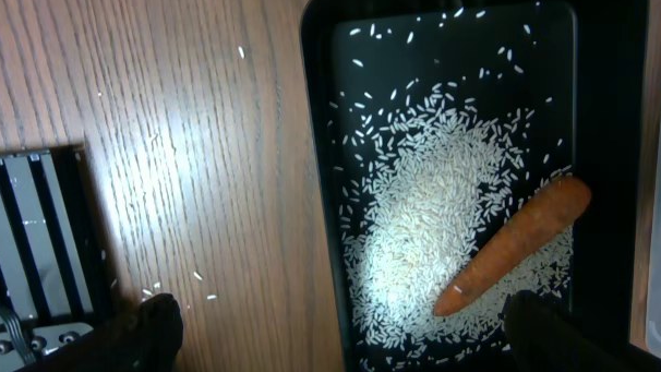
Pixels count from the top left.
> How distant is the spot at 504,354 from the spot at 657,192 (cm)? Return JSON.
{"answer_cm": 16.3}
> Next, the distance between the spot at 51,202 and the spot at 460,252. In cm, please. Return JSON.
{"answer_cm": 26.5}
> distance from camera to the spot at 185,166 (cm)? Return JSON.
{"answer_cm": 22.9}
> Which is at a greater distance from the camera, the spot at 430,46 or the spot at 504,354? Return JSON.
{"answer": "spot at 504,354"}
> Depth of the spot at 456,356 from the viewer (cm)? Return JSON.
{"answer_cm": 26.6}
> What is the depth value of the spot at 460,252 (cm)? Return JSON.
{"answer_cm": 24.7}
